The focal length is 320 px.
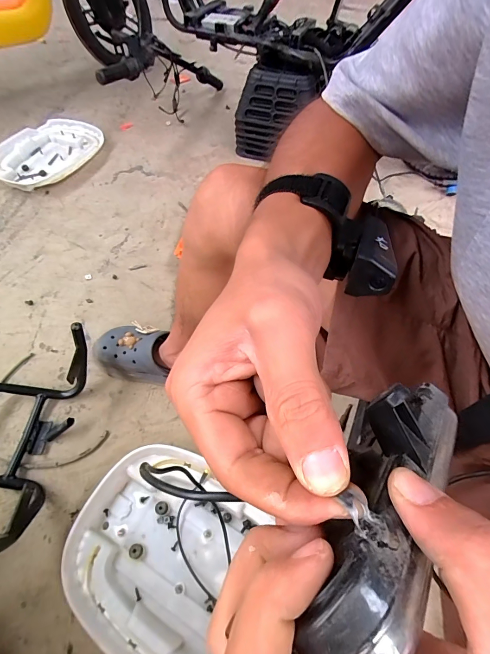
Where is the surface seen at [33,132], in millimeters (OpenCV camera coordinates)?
(-686, -627, 1024)

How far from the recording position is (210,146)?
1081mm

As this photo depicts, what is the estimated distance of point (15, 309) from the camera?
2.413 feet

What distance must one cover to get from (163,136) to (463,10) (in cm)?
112.9

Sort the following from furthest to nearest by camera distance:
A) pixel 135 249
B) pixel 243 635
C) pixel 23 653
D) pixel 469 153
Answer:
pixel 135 249
pixel 23 653
pixel 469 153
pixel 243 635

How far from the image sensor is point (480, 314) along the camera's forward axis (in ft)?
0.769

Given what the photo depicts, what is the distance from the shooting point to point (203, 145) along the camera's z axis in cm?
107.9

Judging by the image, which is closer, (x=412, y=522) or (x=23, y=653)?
(x=412, y=522)

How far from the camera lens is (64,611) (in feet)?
1.564

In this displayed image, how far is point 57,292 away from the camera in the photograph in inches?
30.16

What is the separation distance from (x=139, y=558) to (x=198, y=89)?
1.529 meters

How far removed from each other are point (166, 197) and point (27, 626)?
0.962m

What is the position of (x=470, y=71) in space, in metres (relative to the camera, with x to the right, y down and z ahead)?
(0.135, -0.153, 0.198)

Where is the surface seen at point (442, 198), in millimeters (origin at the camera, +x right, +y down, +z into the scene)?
(588, -384, 982)

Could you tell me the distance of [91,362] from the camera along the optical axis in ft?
2.207

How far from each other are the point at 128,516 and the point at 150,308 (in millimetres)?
421

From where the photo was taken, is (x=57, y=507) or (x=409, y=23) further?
(x=57, y=507)

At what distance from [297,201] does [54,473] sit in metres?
0.620

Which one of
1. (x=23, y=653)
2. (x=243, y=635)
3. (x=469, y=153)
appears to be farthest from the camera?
(x=23, y=653)

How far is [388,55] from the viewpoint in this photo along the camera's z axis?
0.742ft

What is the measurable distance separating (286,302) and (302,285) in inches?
0.71

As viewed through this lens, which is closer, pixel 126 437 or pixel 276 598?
pixel 276 598

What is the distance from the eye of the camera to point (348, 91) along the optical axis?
0.241 metres
